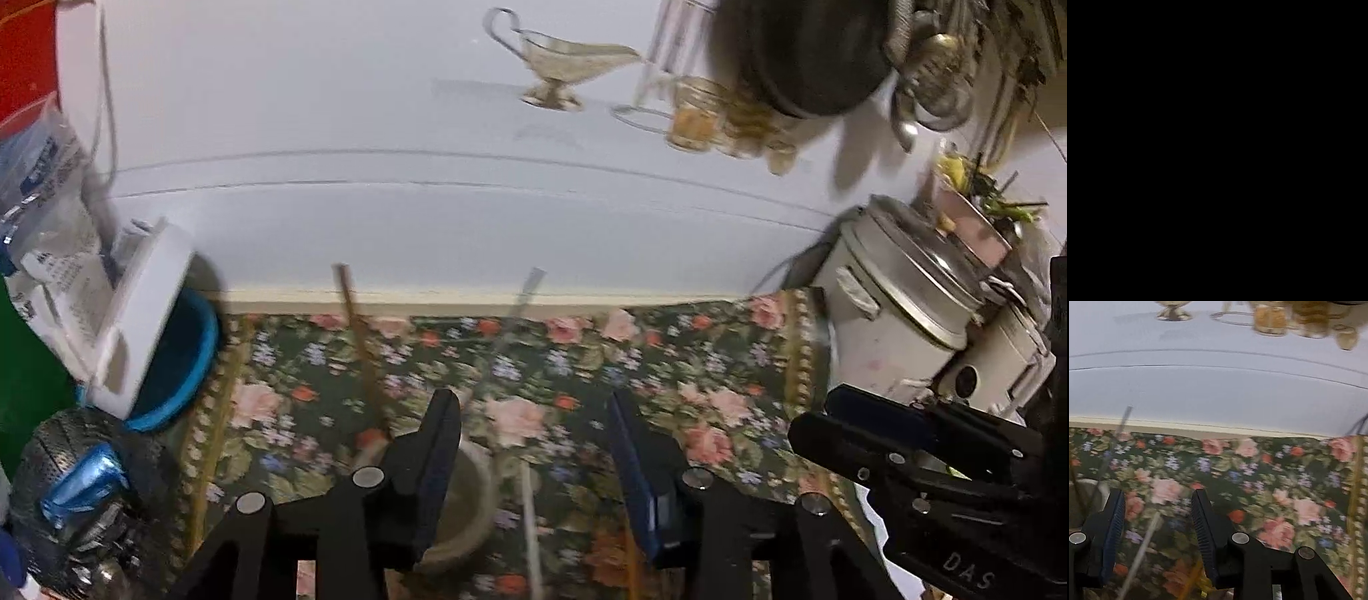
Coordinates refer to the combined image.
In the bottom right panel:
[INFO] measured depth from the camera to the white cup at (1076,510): 11.3 inches
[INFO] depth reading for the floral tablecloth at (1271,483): 16.5 inches
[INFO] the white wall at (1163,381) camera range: 15.0 inches
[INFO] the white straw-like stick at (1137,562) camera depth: 11.7 inches
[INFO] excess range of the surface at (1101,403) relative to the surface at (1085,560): 14.0 inches
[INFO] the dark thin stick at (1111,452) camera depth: 17.2 inches
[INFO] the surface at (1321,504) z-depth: 15.5 inches
